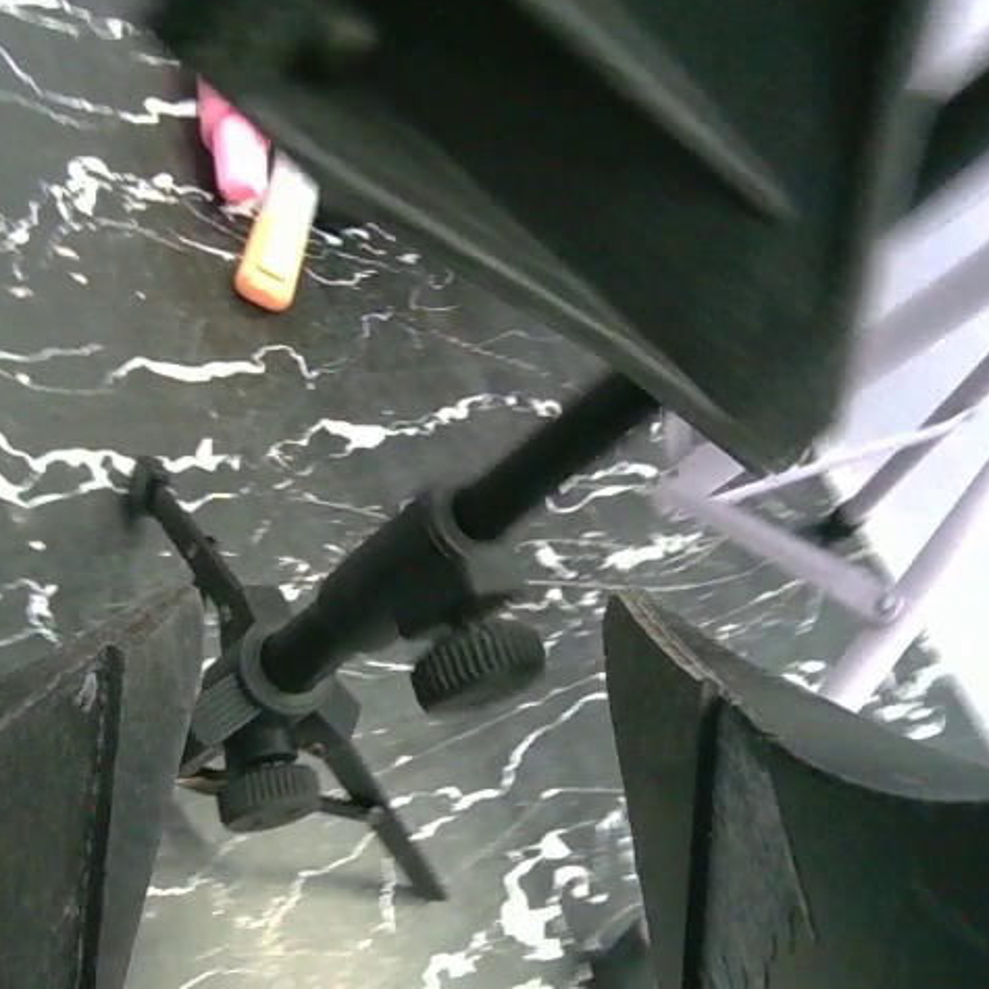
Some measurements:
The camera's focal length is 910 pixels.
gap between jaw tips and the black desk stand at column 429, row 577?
My estimate: 0.9 cm.
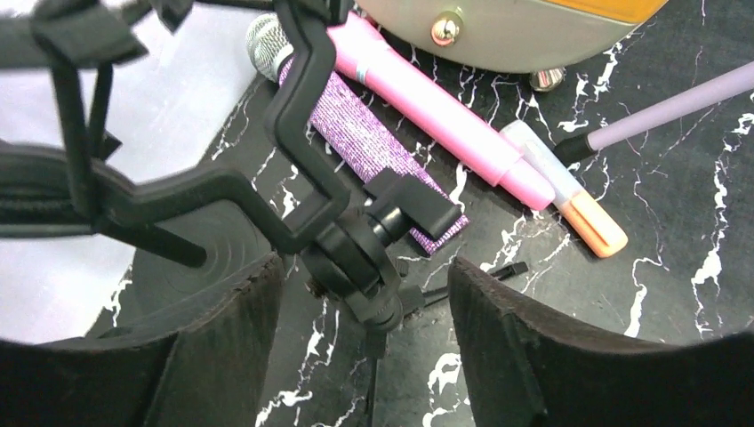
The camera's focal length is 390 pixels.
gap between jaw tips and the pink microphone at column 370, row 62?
My estimate: 19.7 cm.
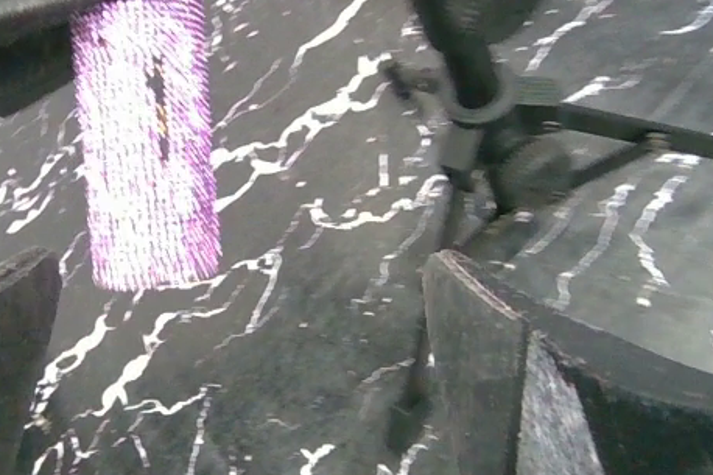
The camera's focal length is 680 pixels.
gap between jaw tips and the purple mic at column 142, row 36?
My estimate: 7.1 cm.
